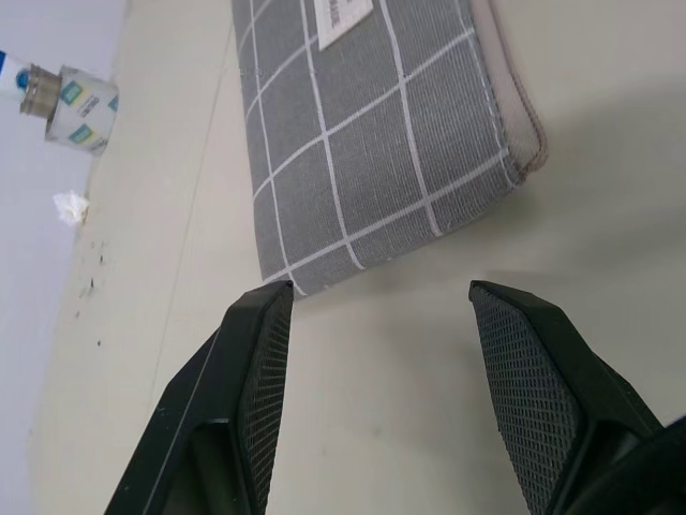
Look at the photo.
> How far is the spot at pixel 525,259 from me, looking through this camera (centimetres)? Answer in a sentence.
The spot at pixel 525,259 sits about 10.0 cm away.
> what is distance of the spot at pixel 661,185 to the camera
Answer in centimetres. Tell me briefly.
8.6 cm, roughly.
> The spot at pixel 580,446 further away than the spot at pixel 652,166? Return a boolean.
false
> Quick one: depth of the spot at pixel 642,106 (centimetres)? Tell me briefly.
9.1 cm or so.
